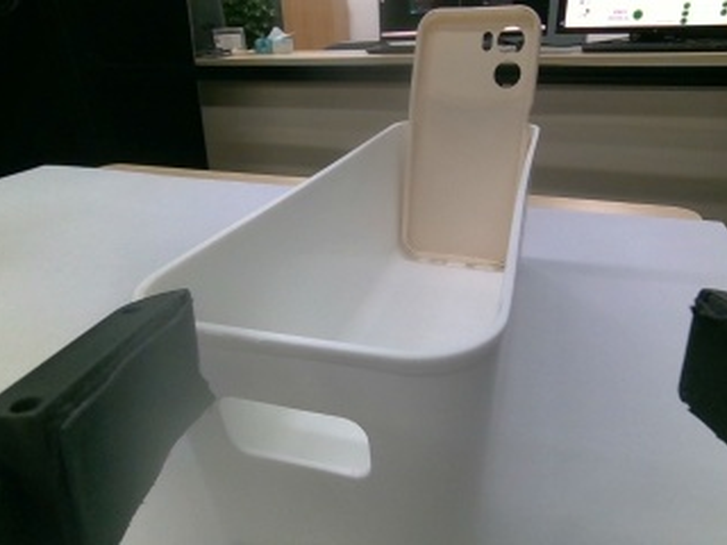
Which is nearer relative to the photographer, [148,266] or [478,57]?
[478,57]

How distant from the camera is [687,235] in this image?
381 mm

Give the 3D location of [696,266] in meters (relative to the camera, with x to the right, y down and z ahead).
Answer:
(0.236, -0.004, 0.333)

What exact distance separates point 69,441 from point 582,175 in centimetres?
159.8

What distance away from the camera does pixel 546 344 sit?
268mm

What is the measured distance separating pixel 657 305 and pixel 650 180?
1320 mm

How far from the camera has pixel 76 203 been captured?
52.9 cm

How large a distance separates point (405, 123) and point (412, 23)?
1.636 metres

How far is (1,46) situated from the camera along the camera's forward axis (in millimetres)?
1401

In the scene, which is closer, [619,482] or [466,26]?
[619,482]

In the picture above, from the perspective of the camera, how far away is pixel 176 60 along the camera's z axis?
1376mm

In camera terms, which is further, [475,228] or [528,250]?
[528,250]

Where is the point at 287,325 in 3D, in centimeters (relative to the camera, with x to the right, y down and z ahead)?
(-3.2, 2.3, 21.5)

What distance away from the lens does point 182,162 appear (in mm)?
1509

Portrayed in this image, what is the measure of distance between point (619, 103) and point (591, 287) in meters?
1.270

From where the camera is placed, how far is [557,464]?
0.646 feet

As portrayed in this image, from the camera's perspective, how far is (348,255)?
0.273 m

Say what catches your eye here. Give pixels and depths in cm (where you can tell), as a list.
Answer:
- beige phone case (471, 130): 33.1 cm
- long white bin (366, 339)
